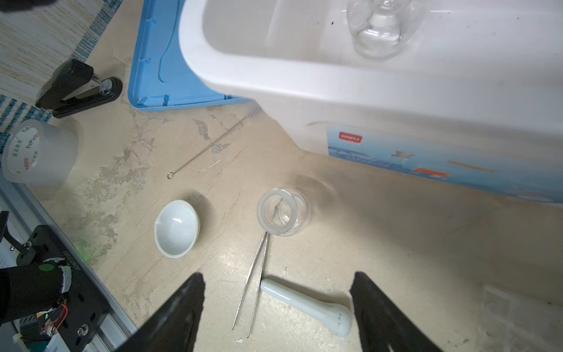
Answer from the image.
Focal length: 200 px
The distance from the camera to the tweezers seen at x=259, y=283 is 22.3 centimeters.
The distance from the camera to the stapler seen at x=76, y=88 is 32.5 centimeters.
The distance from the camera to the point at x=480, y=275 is 18.4 centimeters.
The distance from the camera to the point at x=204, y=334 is 23.7 centimeters.
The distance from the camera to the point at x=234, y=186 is 26.1 centimeters.
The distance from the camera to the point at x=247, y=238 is 24.5 centimeters.
